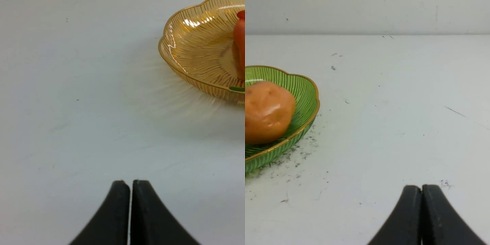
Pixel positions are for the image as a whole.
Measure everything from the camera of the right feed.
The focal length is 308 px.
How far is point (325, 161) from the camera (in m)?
0.36
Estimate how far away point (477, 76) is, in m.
0.56
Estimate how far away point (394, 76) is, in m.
0.55
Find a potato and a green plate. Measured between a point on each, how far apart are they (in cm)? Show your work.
Potato: pixel (258, 111), depth ≈ 34.7 cm
Green plate: pixel (299, 85), depth ≈ 44.0 cm
Offset in the image plane ≈ 4.3 cm
Depth offset = 44.0 − 34.7 = 9.3 cm
Distance = √(offset in the image plane² + depth offset²) = √(4.3² + 9.3²) = 10.2 cm
